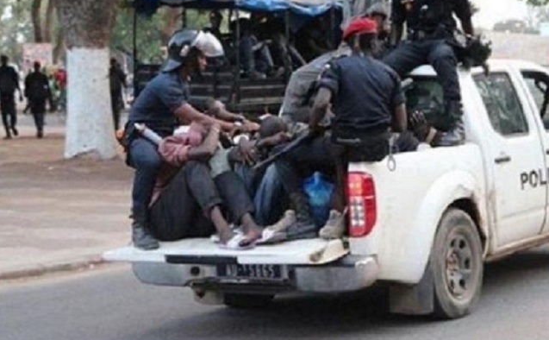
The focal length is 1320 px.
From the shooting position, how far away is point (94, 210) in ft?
52.9

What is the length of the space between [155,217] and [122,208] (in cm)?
765

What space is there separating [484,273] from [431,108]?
1791 mm

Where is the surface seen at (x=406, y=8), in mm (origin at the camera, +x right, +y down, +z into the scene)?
(1005, -1232, 10021)

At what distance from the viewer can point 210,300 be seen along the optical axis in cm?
945

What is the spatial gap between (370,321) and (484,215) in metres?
1.11

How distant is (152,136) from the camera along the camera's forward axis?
8765 mm

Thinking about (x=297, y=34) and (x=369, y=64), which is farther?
(x=297, y=34)

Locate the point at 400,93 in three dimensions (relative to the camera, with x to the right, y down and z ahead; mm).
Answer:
(825, -500, 8624)

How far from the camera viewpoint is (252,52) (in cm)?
2165

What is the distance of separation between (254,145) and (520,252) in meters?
3.70

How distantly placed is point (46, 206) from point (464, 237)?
875cm

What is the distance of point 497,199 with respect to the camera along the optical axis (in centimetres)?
936

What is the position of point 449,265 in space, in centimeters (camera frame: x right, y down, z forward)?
(116, 63, 874)

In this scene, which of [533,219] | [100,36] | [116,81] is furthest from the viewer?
[116,81]

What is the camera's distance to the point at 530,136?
994 cm

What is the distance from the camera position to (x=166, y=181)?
880 centimetres

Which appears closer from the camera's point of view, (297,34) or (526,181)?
(526,181)

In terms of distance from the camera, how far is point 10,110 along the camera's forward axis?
101 ft

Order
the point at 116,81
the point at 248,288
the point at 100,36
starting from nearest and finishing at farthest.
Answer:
the point at 248,288, the point at 100,36, the point at 116,81

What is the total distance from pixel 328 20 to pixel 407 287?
589 inches

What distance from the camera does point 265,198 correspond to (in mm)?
8586
